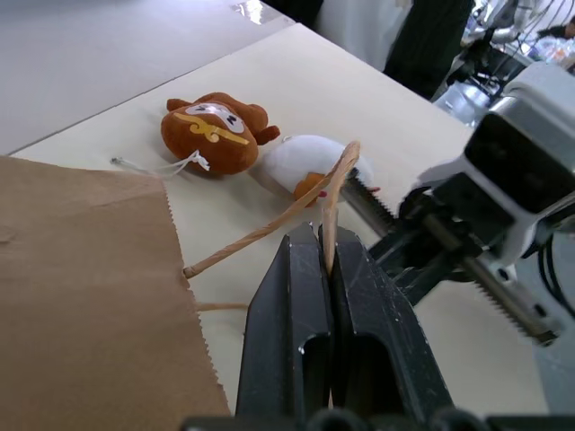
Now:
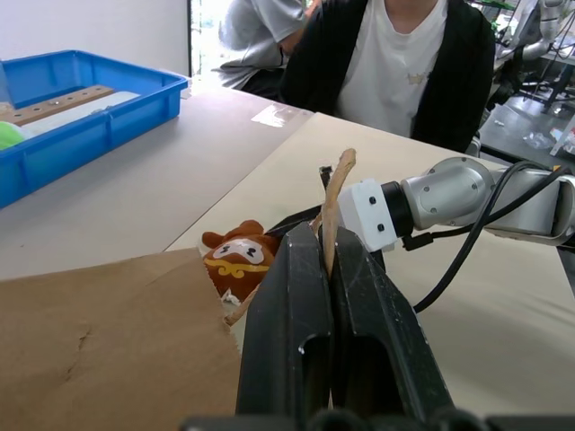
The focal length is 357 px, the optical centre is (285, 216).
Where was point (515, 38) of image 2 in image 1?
[489, 19]
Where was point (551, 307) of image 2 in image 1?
hidden
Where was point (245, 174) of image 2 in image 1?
[219, 56]
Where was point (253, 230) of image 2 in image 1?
[231, 101]
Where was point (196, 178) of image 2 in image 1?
[162, 43]
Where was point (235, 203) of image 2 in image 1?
[206, 80]
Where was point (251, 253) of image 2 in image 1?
[231, 121]
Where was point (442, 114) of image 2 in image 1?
[416, 67]
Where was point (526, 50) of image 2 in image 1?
[496, 34]
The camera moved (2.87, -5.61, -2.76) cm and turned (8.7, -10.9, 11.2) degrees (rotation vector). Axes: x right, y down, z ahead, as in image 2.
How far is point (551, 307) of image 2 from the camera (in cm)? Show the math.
Match in image 1: hidden, so can't triangulate
Depth by eye ≈ 34.6 cm
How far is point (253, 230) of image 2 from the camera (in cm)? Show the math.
Match in image 1: (231, 101)
Lens distortion: small
Corrected for the turn = (231, 101) rotated by (-8.7, 10.9, -11.2) degrees = (285, 165)
Shift in y = 165 - 230 = -65 px
Pixels from centre = 165 - 216 = -51 px
Depth = (focal length * move down - pixels from centre * move ahead) / shift = (357 * (-5.61) - (-51) * (-2.76)) / (-65) = (-2002.77 - 140.76) / (-65) = -2143.53 / (-65) = 33.0 cm
